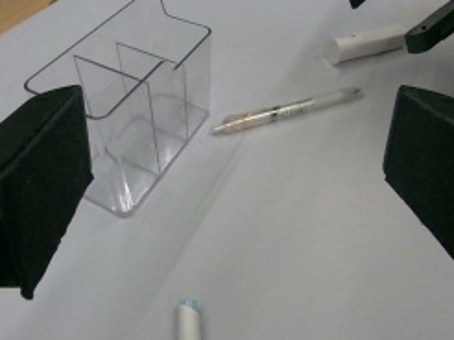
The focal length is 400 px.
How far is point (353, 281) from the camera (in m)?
0.252
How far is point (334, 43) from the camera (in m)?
0.396
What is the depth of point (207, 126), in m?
0.350
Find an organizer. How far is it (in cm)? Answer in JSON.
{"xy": [126, 102], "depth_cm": 22.7}
